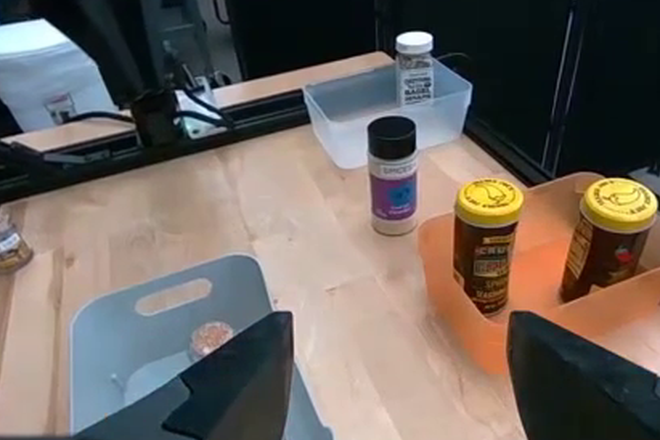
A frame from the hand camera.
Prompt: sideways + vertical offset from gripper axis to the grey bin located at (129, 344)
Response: 18.4 centimeters to the left and 16.1 centimeters down

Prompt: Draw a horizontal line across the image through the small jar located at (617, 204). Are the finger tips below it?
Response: yes

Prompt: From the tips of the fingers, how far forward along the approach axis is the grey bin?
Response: 25.3 centimeters

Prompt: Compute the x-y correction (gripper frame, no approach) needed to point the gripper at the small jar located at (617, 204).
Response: 17.6 centimeters to the right and 4.8 centimeters down

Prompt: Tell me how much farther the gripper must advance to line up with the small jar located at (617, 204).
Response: 25.4 centimeters

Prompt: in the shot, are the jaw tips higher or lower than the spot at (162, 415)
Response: higher

